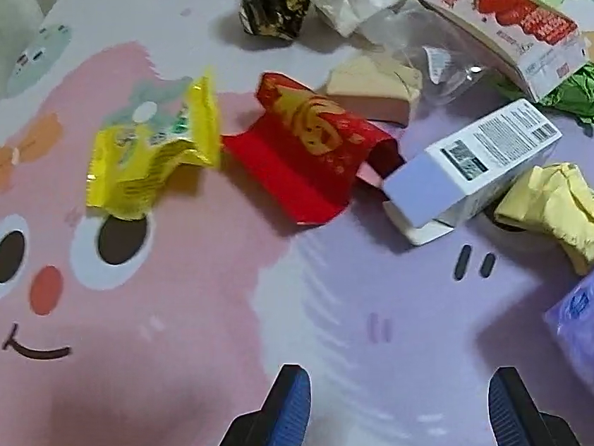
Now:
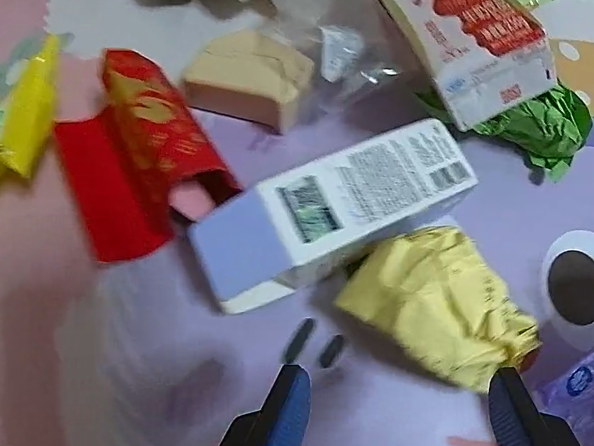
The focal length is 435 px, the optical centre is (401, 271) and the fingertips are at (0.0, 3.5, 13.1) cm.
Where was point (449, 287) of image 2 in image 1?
[572, 191]
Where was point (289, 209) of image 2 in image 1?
[452, 161]
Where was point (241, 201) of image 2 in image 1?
[414, 161]
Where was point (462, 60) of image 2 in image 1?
[531, 51]
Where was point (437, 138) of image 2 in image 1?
[528, 110]
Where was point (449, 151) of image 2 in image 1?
[538, 117]
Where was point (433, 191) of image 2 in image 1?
[537, 143]
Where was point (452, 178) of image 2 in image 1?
[546, 134]
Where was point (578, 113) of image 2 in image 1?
out of view
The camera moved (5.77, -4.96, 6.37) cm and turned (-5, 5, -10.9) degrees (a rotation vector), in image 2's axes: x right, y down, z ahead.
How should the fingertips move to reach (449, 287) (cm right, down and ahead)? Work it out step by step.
Match in image 1: (572, 191)
Lens distortion: significant, but it mostly cancels in the depth
Without the rotation = (572, 191) rotated by (5, -5, 10.9) degrees = (547, 184)
Parallax in y = 184 - 287 = -103 px
Pixels from centre = 184 - 271 = -87 px
Depth = (focal length · move down - pixels from centre · move ahead) / parallax = (435 · (-4.96) - (-87) · 6.37) / (-103) = (-2157.6 - (-554.19)) / (-103) = -1603.41 / (-103) = 15.6 cm
Right of the camera = (x - centre x) · depth / focal length = (449 - 401) · 15.6 / 435 = 1.7 cm
Down from the camera = (y - centre y) · depth / focal length = (287 - 271) · 15.6 / 435 = 0.6 cm
Offset = (right, down, depth) - fingertips = (1.7, 0.6, 15.6) - (0.0, 3.5, 13.1) = (1.7, -2.9, 2.5) cm
Would the fingertips close on that exact spot? no
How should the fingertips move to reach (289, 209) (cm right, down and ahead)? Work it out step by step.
Match in image 1: (452, 161)
Lens distortion: small
Without the rotation = (452, 161) rotated by (5, -5, 10.9) degrees = (439, 129)
Parallax in x = 439 - 289 = 150 px
Pixels from centre = 439 - 401 = 38 px
Depth = (focal length · move right - pixels from centre · move ahead) / parallax = (435 · 5.77 - 38 · 6.37) / 150 = (2509.95 - 242.06) / 150 = 2267.89 / 150 = 15.1 cm
Right of the camera = (x - centre x) · depth / focal length = (289 - 401) · 15.1 / 435 = -3.9 cm
Down from the camera = (y - centre y) · depth / focal length = (209 - 271) · 15.1 / 435 = -2.2 cm
Offset = (right, down, depth) - fingertips = (-3.9, -2.2, 15.1) - (0.0, 3.5, 13.1) = (-3.9, -5.7, 2.0) cm
Would the fingertips close on that exact spot? no
